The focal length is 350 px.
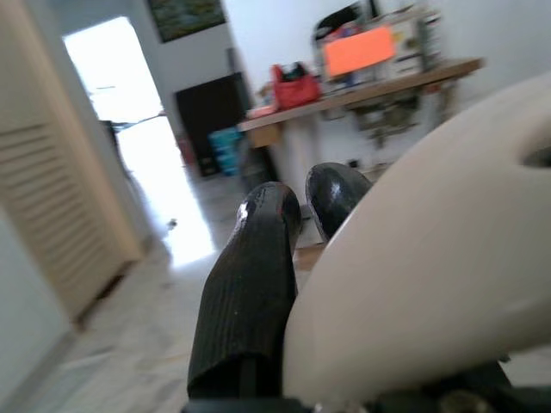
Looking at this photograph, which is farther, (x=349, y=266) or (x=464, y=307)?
(x=349, y=266)

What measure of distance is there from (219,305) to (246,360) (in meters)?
0.025

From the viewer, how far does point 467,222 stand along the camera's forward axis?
6.5cm

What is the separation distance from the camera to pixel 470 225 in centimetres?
6.4

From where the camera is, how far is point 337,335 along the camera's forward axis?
0.081 metres

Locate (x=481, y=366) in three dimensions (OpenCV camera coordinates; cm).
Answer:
(4.2, 3.4, 7.1)

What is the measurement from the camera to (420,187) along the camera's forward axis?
0.079 meters

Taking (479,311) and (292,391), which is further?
(292,391)

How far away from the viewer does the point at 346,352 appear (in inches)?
3.07

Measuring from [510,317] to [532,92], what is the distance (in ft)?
0.175

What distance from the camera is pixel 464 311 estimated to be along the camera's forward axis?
6.3 cm

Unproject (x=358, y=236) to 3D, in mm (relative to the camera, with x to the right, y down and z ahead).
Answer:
(21, 9, 89)

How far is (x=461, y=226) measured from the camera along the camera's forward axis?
65 millimetres

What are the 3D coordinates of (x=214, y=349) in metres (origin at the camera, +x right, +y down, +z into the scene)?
(-0.017, 0.042, 0.098)

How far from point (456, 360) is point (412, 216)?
0.029 m

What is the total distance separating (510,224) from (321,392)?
2.14 inches

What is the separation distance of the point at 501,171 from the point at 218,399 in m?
0.089

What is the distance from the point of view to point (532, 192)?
0.194 ft

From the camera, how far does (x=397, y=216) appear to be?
8.0cm

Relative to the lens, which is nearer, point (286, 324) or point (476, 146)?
point (476, 146)
